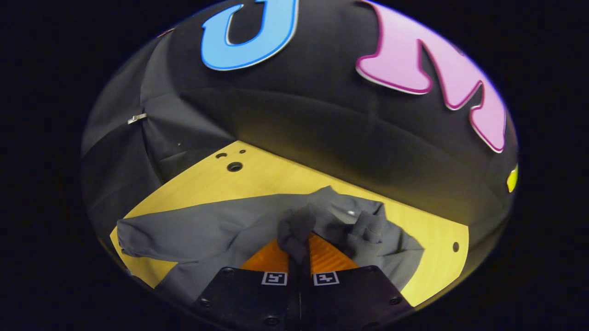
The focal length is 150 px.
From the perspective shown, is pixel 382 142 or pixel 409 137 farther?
pixel 382 142

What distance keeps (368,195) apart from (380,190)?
40 mm

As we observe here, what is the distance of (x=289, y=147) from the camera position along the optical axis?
43.2cm

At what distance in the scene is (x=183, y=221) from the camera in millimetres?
255

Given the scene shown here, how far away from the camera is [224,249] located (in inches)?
8.77

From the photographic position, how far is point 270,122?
0.372 metres

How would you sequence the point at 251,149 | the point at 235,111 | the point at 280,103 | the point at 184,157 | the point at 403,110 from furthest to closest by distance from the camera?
1. the point at 184,157
2. the point at 251,149
3. the point at 235,111
4. the point at 280,103
5. the point at 403,110

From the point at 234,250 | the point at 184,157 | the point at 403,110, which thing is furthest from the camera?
the point at 184,157

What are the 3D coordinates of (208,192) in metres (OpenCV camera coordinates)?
(-0.244, 0.075, 0.359)

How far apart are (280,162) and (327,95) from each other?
1.008 ft

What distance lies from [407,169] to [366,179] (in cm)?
12.5

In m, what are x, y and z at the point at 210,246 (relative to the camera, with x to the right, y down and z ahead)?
(-0.171, 0.176, 0.224)

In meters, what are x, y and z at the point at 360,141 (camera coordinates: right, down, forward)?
(0.137, -0.066, 0.284)

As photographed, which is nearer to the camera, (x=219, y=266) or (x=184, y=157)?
(x=219, y=266)

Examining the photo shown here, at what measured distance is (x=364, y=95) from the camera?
0.650 ft

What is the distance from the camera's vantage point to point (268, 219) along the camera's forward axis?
0.298 meters

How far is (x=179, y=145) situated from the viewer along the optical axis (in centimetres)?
63.0

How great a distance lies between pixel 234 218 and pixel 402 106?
0.396m

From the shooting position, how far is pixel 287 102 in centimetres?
28.6

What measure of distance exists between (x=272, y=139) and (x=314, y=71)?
27.9 centimetres

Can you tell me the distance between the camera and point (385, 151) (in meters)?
0.269

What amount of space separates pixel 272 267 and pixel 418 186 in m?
0.401

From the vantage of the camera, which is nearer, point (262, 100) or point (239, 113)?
point (262, 100)
